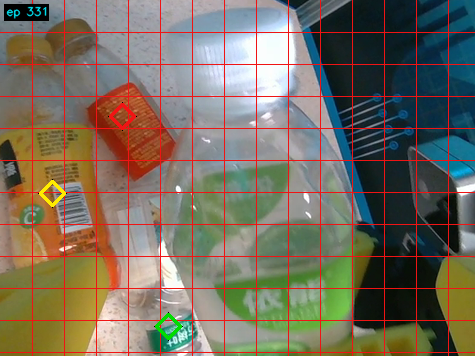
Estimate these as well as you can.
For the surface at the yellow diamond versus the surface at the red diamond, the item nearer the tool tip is the surface at the yellow diamond.
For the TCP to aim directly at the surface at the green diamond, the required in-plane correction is 3.2 inches to the left and 6.8 inches down.
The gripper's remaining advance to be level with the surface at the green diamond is 4.0 inches.
